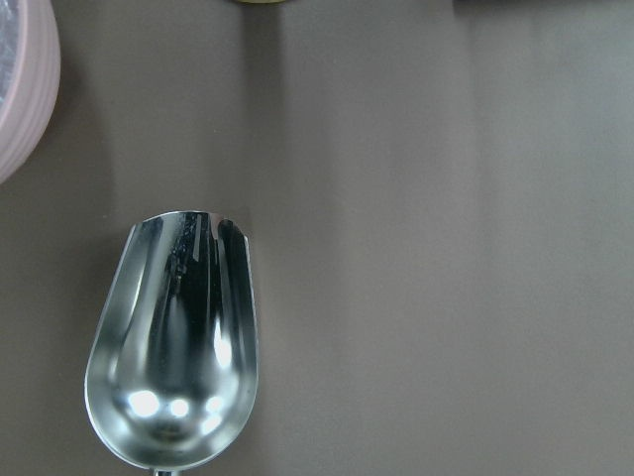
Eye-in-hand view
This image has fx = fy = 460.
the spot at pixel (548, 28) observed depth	29.5 centimetres
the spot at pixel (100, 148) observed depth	28.9 centimetres
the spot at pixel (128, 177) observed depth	29.0 centimetres
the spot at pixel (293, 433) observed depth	30.1 centimetres
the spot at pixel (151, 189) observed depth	29.1 centimetres
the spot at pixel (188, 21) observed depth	28.7 centimetres
